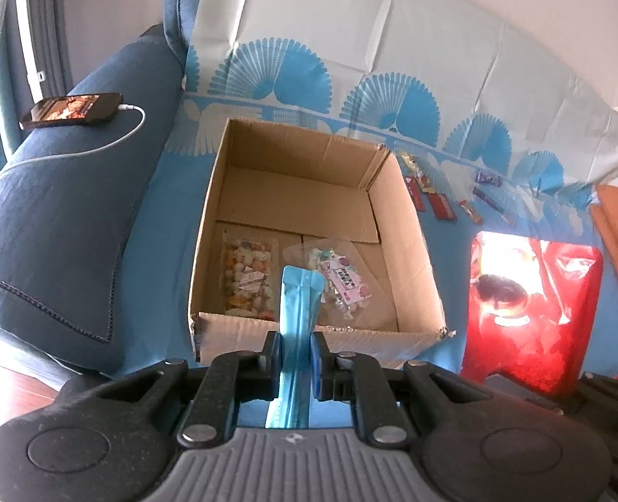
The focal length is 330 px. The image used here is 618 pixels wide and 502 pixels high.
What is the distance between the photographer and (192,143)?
59.9 centimetres

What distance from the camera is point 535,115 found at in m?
0.746

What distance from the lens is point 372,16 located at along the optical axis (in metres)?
0.578

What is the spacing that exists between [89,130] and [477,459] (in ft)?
1.592

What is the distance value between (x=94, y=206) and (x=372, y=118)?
631 millimetres

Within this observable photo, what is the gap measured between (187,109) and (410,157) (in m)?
0.523

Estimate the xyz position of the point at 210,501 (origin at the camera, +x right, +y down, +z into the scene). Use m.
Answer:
(-0.016, 0.042, 0.040)

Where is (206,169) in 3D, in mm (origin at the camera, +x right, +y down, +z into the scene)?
(-190, -154, 568)

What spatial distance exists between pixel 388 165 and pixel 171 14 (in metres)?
0.567

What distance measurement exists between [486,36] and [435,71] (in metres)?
0.192

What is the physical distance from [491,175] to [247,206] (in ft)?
2.423

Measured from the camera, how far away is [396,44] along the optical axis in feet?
2.041

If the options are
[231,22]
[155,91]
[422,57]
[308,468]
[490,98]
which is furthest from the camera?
[490,98]

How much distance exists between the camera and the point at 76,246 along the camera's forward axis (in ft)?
0.959

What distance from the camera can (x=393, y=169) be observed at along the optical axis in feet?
1.715

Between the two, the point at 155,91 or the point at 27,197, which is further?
the point at 155,91

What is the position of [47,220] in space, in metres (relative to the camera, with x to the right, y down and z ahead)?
(-0.281, -0.035, 0.263)

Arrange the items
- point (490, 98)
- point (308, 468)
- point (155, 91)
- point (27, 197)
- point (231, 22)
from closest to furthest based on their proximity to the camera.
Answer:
point (308, 468), point (27, 197), point (155, 91), point (231, 22), point (490, 98)

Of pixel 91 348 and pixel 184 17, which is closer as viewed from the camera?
pixel 91 348

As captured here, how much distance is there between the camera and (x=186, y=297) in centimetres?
41.3

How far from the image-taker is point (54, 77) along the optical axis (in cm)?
64.9

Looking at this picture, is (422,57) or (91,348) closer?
(91,348)

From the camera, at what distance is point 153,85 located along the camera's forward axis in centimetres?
49.0
